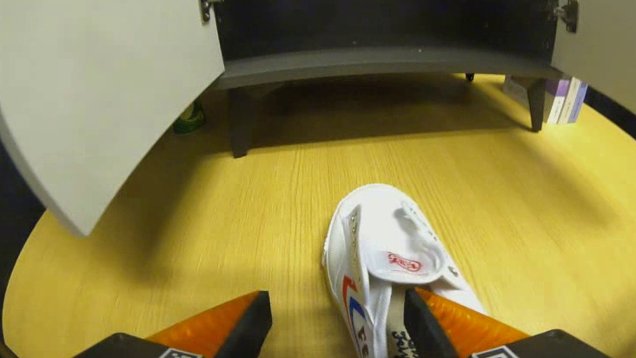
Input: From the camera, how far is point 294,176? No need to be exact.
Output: roughly 318 millimeters
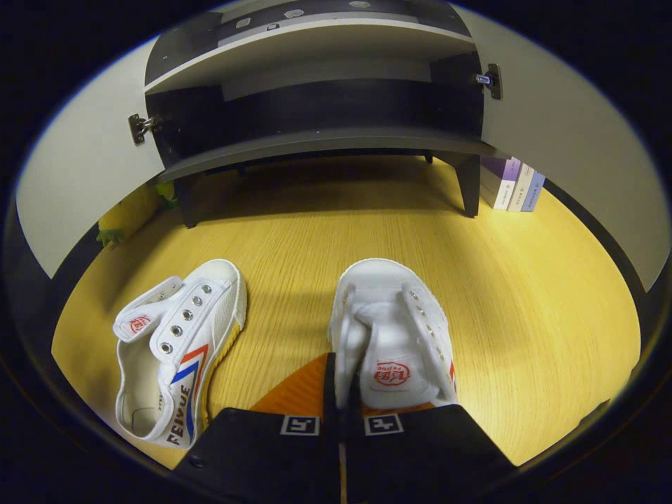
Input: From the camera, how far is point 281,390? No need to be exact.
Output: roughly 92 millimeters
